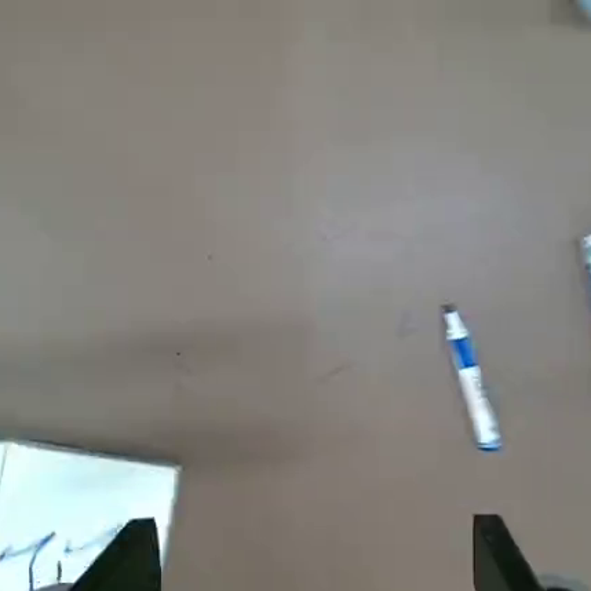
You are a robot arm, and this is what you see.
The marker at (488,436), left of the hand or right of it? right
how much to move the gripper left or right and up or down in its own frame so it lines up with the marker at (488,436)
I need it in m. right 0.132 metres, down 0.077 metres
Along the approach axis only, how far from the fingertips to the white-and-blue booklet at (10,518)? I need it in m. 0.272 metres
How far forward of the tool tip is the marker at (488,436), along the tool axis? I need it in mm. 320 millimetres
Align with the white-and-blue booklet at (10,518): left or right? left
